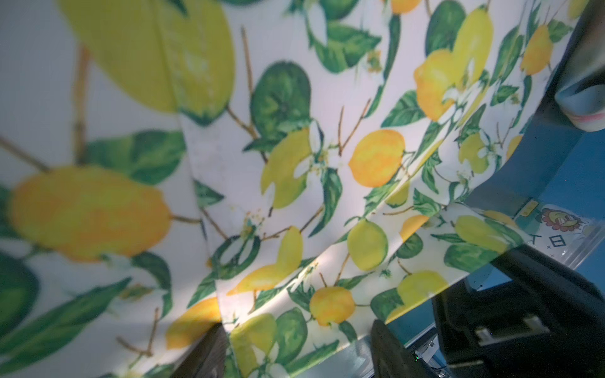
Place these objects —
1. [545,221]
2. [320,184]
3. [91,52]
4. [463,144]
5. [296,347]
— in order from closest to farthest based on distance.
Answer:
[91,52] < [320,184] < [296,347] < [463,144] < [545,221]

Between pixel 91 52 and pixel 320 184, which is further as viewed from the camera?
pixel 320 184

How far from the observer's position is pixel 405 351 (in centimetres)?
7.2

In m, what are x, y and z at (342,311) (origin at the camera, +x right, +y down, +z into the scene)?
(0.023, 0.057, 0.111)

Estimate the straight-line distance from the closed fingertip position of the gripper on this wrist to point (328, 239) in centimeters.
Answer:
3.4

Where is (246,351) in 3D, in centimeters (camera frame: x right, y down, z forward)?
(-2.3, 6.4, 9.3)

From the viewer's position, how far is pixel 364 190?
9.6 centimetres

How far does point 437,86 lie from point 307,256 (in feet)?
0.282

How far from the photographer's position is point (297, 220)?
7.9cm

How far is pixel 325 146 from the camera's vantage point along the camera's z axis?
7.1 centimetres

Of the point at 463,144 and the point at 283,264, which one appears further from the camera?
the point at 463,144

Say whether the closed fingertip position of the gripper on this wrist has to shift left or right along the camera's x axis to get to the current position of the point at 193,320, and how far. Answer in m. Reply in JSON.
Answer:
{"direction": "left", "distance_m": 0.037}

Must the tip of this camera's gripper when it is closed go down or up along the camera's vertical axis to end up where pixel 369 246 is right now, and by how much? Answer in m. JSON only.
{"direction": "up", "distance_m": 0.025}

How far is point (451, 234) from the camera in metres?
0.123

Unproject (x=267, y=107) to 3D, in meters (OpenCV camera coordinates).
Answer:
(-0.009, -0.022, 0.057)

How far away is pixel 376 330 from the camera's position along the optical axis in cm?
8.5

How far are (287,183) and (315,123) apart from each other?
0.78 inches

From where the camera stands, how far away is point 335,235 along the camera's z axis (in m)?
0.099

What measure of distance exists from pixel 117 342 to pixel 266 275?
4.7 cm

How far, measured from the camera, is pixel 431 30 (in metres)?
0.073

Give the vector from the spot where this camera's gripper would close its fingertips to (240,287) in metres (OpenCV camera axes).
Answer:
(-0.022, -0.019, -0.017)

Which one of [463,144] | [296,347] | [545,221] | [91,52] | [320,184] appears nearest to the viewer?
[91,52]

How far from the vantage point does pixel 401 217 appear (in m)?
0.119

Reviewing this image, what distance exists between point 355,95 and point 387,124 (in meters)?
0.022

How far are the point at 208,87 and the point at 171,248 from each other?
0.041 metres
